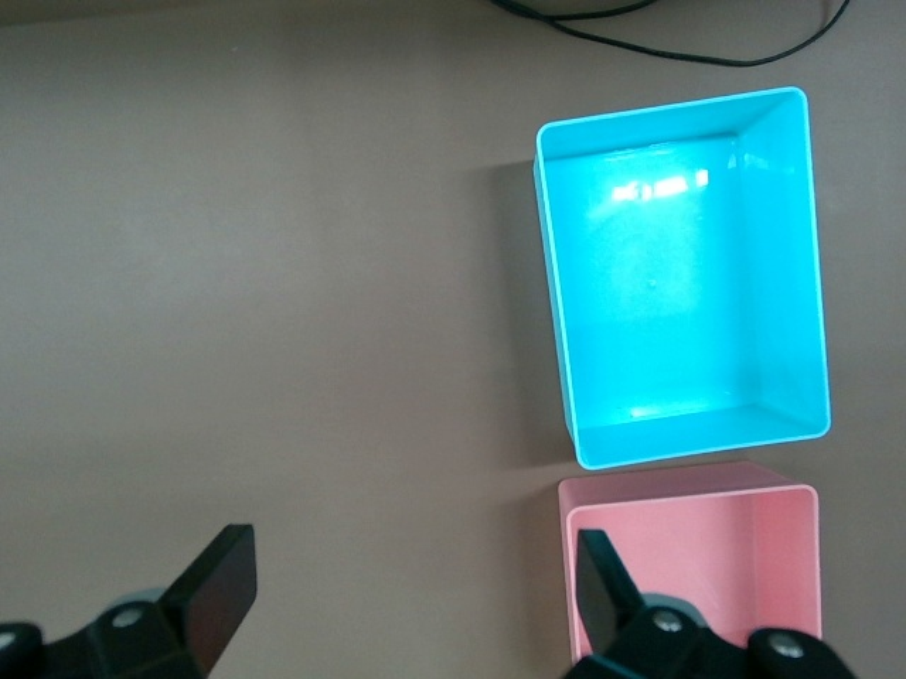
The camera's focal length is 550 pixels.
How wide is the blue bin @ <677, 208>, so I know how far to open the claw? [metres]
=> 0.244
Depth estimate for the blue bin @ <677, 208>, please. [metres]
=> 0.582
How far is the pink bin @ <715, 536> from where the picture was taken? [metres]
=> 0.618
